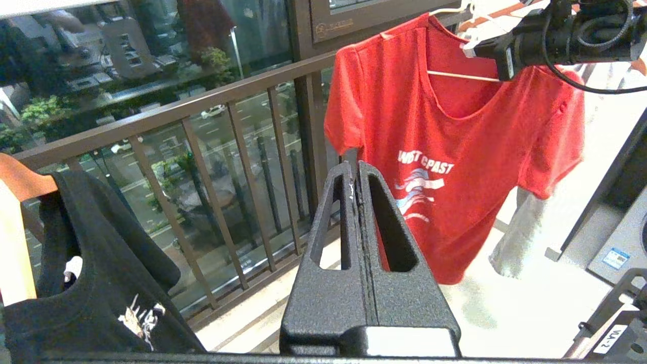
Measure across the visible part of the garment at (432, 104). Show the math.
Actual span: about 41.7 cm
Opposite edges: (369, 38), (512, 188)
Span in the image = sqrt((512 - 369)^2 + (188 - 38)^2) = 207 px
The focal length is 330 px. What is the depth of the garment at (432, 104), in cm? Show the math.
Distance = focal length * actual span / span in the image = 330 * 41.7 / 207 = 66.5 cm
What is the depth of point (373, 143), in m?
0.713
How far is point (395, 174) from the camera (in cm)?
73.2
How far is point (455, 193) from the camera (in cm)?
72.8
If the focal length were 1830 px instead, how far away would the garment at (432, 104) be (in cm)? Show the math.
Distance = focal length * actual span / span in the image = 1830 * 41.7 / 207 = 368.7 cm
